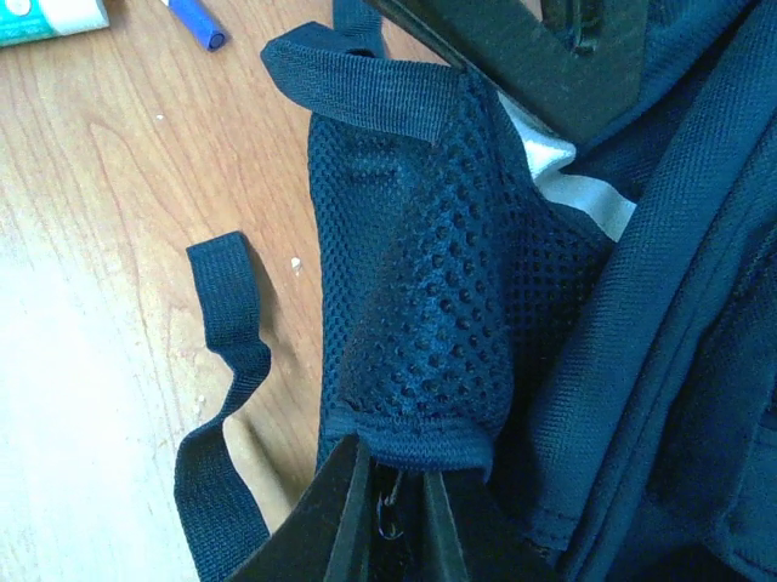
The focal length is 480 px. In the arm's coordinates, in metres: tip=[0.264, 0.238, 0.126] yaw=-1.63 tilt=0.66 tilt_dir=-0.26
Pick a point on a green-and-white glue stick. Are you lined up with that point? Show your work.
Green-and-white glue stick: at (28, 21)
Where the gripper would land, going straight down: (394, 458)
Gap right in the image: about -0.148 m
Gap up in the image: about 0.168 m
Image right, in the arm's axes = (cos(yaw), sin(yaw)) = (cos(-1.63), sin(-1.63)) = (-0.059, -0.998)
Image up, in the arm's axes = (-sin(yaw), cos(yaw)) = (0.998, -0.059)
Move = gap right * image right + gap up * image up = -0.148 * (-0.059, -0.998) + 0.168 * (0.998, -0.059) = (0.176, 0.138) m
New position = tip + move = (0.264, 0.238) + (0.176, 0.138) = (0.440, 0.376) m
Length of the move = sqrt(0.176^2 + 0.138^2) = 0.224 m
Lined up (within 0.02 m)? 0.224 >= 0.02, so no
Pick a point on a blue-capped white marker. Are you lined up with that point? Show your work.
Blue-capped white marker: at (203, 24)
Where the gripper would land, going straight down: (394, 458)
Gap right in the image: about -0.078 m
Gap up in the image: about 0.181 m
Image right, in the arm's axes = (cos(yaw), sin(yaw)) = (cos(-1.63), sin(-1.63)) = (-0.059, -0.998)
Image up, in the arm's axes = (-sin(yaw), cos(yaw)) = (0.998, -0.059)
Move = gap right * image right + gap up * image up = -0.078 * (-0.059, -0.998) + 0.181 * (0.998, -0.059) = (0.185, 0.067) m
New position = tip + move = (0.264, 0.238) + (0.185, 0.067) = (0.449, 0.305) m
Length of the move = sqrt(0.185^2 + 0.067^2) = 0.197 m
Lined up (within 0.02 m)? 0.197 >= 0.02, so no
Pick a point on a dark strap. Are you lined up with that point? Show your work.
Dark strap: at (222, 521)
Where the gripper would land, going straight down: (394, 458)
Gap right in the image: about -0.046 m
Gap up in the image: about -0.031 m
Image right, in the arm's axes = (cos(yaw), sin(yaw)) = (cos(-1.63), sin(-1.63)) = (-0.059, -0.998)
Image up, in the arm's axes = (-sin(yaw), cos(yaw)) = (0.998, -0.059)
Move = gap right * image right + gap up * image up = -0.046 * (-0.059, -0.998) + (-0.031) * (0.998, -0.059) = (-0.028, 0.048) m
New position = tip + move = (0.264, 0.238) + (-0.028, 0.048) = (0.236, 0.286) m
Length of the move = sqrt((-0.028)^2 + 0.048^2) = 0.056 m
Lined up (within 0.02 m)? 0.056 >= 0.02, so no
